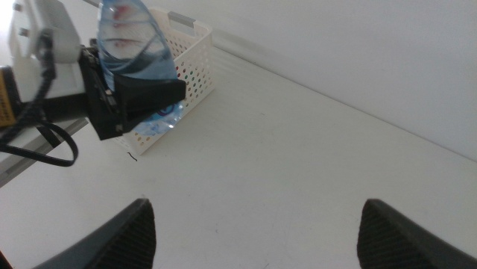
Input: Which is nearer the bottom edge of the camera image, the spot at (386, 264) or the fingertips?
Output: the spot at (386, 264)
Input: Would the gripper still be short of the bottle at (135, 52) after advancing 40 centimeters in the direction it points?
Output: no
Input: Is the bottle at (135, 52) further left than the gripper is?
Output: yes
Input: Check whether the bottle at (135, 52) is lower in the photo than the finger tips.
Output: no
